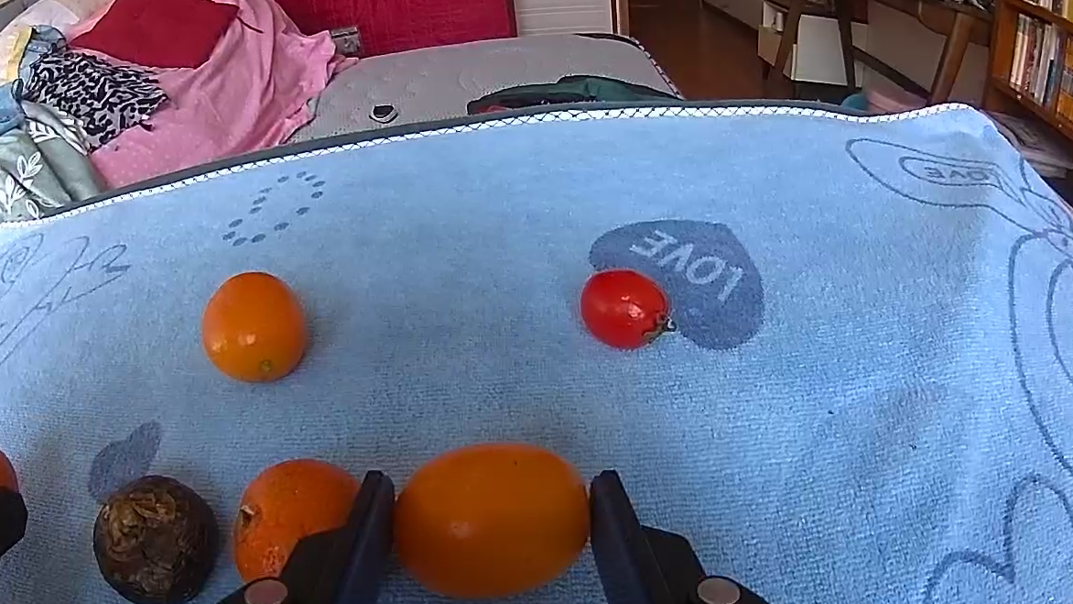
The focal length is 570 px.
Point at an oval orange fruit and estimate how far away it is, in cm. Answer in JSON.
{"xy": [492, 507], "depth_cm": 10.6}
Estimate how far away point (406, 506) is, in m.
0.112
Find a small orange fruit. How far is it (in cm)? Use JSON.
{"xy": [255, 323], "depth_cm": 17.0}
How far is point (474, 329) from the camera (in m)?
0.192
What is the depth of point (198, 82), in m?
1.128
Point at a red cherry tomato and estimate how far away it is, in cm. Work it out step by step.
Pixel: (624, 309)
Edge pixels: (579, 309), (668, 309)
Size in pixels = 668 - 579 = 89 px
Physical size ≈ 2.7 cm
Depth = focal length · physical size / size in pixels = 570 · 2.7 / 89 = 17.3 cm
